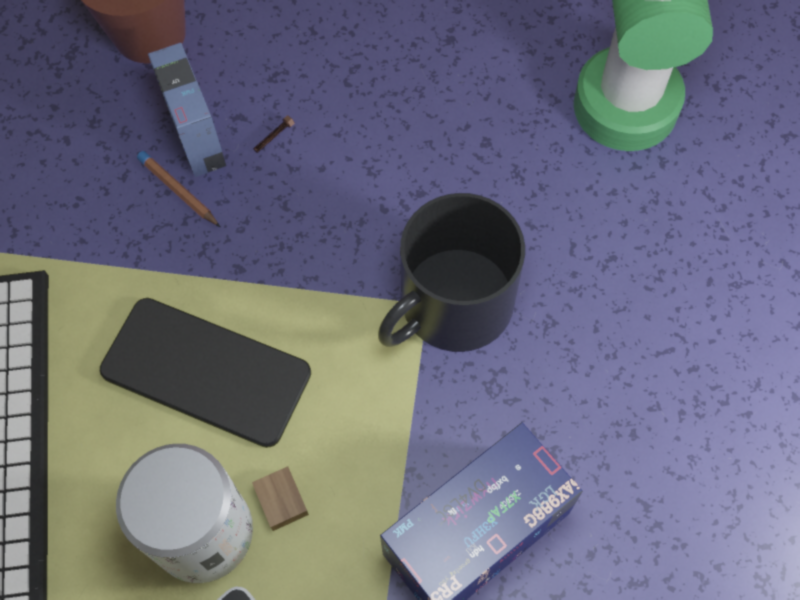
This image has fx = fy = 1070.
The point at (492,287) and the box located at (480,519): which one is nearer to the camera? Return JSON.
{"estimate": "box located at (480,519)"}
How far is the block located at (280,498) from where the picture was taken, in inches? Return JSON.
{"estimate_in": 31}
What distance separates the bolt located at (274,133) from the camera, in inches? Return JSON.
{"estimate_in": 36}
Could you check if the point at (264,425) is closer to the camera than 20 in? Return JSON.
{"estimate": false}
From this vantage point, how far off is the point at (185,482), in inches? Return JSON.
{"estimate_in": 27}
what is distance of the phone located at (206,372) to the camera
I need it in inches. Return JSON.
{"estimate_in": 32}
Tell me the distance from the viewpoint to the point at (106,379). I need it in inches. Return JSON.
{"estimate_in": 32}
